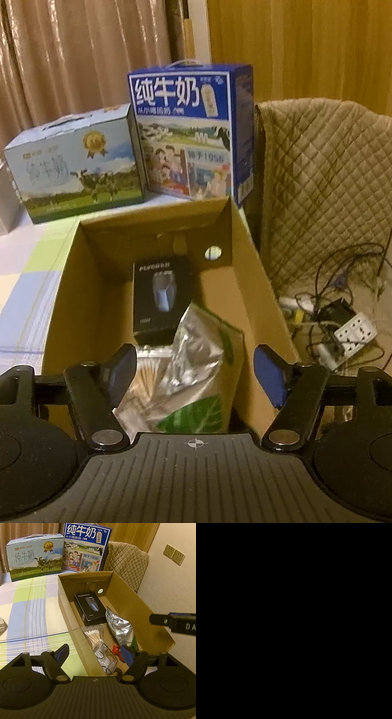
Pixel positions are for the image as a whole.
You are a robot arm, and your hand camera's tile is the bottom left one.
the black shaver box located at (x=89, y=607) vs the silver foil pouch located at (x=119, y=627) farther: the black shaver box
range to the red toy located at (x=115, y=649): 0.318m
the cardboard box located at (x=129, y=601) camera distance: 0.370m
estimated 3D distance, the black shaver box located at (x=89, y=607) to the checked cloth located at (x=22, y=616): 0.241m
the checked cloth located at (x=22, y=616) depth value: 0.333m
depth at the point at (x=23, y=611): 0.346m
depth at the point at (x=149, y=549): 0.708m
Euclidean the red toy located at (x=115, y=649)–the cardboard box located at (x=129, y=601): 0.166m
